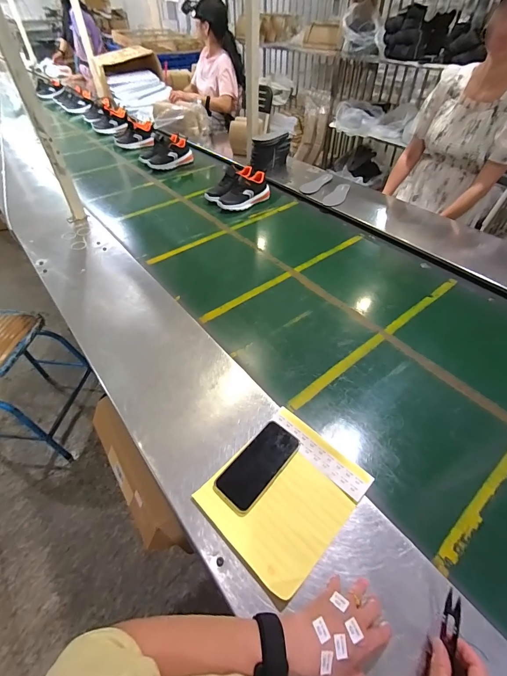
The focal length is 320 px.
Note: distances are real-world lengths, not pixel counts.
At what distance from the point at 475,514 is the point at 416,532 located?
0.367 feet

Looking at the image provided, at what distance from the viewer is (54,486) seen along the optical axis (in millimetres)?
1192

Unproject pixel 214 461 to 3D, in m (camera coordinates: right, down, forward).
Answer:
(-0.071, 0.226, 0.590)

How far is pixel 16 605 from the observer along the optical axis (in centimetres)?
94.9

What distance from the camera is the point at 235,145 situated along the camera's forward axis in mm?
1549

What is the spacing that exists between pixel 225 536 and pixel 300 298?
2.086 feet

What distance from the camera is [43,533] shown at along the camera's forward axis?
108.5 cm

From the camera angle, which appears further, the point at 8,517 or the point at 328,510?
the point at 8,517

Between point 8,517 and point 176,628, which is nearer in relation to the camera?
point 176,628

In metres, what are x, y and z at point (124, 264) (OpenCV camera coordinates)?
(-0.402, -0.228, 1.003)

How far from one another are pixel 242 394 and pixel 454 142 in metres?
1.17

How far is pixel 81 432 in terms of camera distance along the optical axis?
52.84 inches

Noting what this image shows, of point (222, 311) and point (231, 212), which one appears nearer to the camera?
point (222, 311)

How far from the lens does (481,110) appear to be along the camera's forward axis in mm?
1060

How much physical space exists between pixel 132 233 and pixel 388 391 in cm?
101.4

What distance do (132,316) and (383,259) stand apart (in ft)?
2.69

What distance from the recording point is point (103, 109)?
193.9 cm

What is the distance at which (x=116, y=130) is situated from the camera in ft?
6.40

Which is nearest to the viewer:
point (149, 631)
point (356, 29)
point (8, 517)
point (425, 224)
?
point (149, 631)

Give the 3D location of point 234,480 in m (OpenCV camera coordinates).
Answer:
(-0.033, 0.248, 0.561)

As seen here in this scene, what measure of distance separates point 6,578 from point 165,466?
0.89m

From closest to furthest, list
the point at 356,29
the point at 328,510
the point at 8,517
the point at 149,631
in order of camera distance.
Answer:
the point at 149,631
the point at 328,510
the point at 8,517
the point at 356,29

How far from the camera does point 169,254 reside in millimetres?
1098
